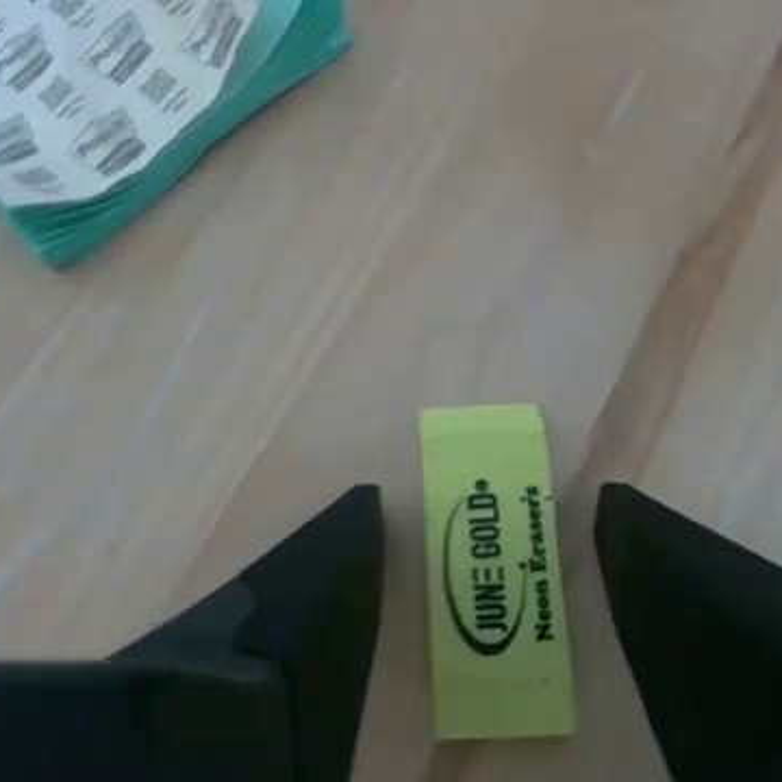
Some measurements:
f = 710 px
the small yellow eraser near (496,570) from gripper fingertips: 0.8 centimeters.
